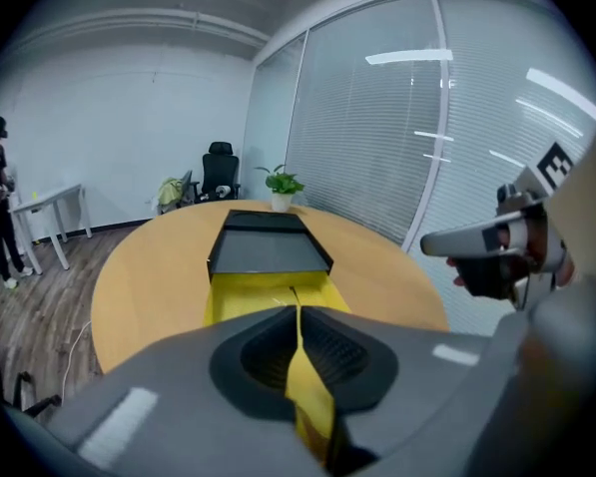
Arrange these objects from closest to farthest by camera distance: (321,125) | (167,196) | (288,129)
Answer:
(321,125)
(288,129)
(167,196)

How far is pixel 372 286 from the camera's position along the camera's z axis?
33.6cm

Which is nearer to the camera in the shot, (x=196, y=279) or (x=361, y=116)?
(x=196, y=279)

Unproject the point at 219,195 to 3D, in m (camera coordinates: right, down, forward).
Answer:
(-1.039, -0.568, 1.794)

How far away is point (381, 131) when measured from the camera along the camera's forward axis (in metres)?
0.616

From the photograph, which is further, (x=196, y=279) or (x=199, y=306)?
(x=196, y=279)

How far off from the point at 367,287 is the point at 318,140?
0.994 m

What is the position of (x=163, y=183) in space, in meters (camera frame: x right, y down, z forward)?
(-1.839, -0.739, 1.553)

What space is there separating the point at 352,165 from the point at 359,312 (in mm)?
801

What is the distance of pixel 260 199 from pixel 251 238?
1.489 meters

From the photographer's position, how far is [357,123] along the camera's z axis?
27.44 inches

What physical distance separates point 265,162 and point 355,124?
1.044 meters

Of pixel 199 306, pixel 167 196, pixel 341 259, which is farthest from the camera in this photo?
pixel 167 196

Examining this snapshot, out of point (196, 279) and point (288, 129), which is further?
point (288, 129)

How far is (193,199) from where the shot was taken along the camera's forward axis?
1748 millimetres

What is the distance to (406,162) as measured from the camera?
1.884 ft

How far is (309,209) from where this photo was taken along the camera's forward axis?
0.895m

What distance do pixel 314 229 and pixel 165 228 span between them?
54.1 cm

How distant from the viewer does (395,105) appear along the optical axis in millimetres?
517

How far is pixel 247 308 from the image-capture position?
22.1 cm

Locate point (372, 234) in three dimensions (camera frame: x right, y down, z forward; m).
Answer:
(0.364, -0.020, 0.692)

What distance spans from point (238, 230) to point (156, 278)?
201 mm

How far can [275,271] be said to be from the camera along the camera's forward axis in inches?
9.29
